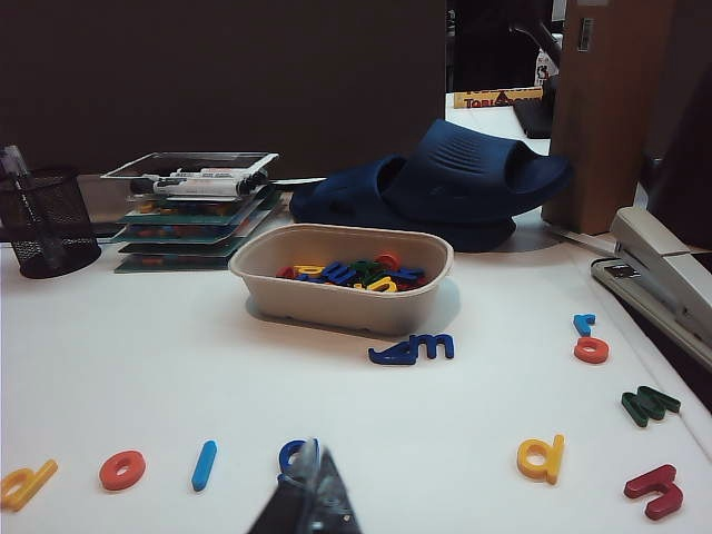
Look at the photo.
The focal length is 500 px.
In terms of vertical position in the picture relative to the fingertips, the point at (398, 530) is further down.
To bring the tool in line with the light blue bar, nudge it left.
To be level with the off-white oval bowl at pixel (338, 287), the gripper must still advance 26 cm.
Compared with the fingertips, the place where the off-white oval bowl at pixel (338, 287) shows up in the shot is higher.
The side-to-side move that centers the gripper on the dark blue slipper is 8 cm to the right.
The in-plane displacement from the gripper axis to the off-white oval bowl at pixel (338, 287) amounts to 1 cm to the left and 13 cm down.
